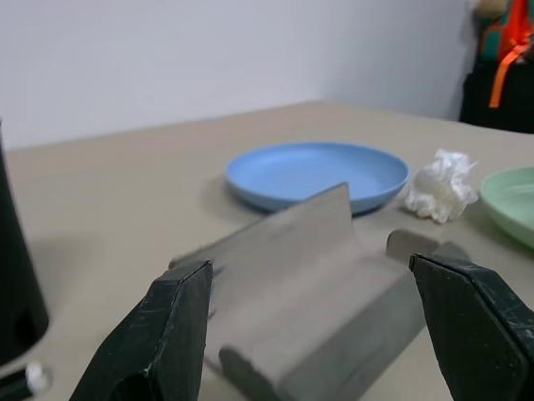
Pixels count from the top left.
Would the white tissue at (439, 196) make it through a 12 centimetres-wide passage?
yes
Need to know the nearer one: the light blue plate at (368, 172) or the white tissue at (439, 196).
the white tissue
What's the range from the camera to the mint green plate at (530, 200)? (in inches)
about 13.9 inches
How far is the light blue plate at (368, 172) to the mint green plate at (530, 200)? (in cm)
about 16.0 centimetres
